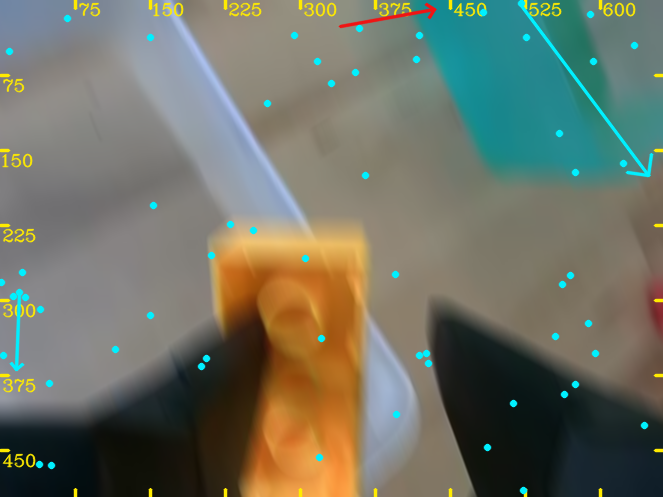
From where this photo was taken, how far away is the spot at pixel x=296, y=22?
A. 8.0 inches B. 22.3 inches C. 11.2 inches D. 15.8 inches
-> A.
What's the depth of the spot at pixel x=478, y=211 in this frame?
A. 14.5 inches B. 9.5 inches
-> B.
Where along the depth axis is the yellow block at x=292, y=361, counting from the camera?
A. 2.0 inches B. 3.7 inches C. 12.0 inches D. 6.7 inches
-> B.
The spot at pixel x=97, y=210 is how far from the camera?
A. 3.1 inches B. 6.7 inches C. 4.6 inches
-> B.
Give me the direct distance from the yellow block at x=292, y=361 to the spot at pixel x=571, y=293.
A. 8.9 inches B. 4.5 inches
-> A.
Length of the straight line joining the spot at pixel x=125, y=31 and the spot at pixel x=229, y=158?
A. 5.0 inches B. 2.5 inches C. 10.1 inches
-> B.
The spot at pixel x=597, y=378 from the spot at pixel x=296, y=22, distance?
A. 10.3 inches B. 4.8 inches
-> A.
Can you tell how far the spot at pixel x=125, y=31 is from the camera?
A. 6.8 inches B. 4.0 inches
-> A.
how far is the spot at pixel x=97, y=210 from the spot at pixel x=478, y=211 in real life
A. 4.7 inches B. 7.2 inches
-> B.
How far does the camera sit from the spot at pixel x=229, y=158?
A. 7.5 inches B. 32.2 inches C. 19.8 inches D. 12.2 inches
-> A.
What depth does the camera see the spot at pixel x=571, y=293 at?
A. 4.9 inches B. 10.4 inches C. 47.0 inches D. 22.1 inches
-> B.
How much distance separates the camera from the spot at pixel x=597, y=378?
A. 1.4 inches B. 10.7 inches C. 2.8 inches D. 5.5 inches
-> B.
